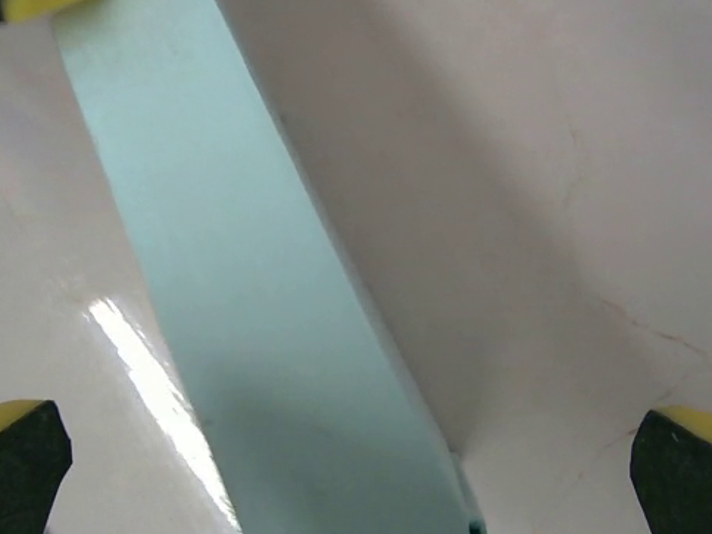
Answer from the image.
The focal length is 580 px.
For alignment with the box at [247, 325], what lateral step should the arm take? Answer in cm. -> Just about 2.1 cm left.
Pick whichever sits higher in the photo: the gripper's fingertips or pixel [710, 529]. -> The gripper's fingertips are higher in the photo.
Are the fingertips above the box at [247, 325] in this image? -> No.
